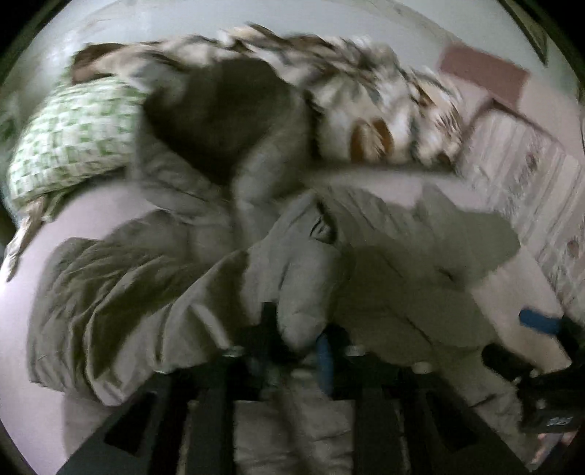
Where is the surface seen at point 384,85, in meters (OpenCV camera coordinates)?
(0.268, -0.475, 0.478)

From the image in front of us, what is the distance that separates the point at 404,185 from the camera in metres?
0.51

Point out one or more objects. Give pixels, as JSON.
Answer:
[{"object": "jacket", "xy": [154, 278]}]

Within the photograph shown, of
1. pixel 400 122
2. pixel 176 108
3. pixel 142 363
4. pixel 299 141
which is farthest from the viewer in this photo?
pixel 400 122

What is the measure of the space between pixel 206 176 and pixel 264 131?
125 millimetres

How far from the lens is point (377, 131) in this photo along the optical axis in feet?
1.46

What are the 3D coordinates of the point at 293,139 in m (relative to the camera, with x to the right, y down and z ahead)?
(0.003, -0.176, 0.328)

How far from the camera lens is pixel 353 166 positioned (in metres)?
0.49

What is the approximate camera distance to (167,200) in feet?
0.92

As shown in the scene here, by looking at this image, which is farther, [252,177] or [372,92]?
[372,92]

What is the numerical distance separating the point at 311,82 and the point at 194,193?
13.60 inches

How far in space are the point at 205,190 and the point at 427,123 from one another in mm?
626

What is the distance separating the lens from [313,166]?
480 millimetres

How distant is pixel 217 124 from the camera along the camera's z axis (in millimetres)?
315

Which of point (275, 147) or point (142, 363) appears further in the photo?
point (275, 147)

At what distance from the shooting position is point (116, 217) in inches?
12.77

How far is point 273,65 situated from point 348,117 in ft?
0.69

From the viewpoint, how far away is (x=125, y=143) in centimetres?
27.7
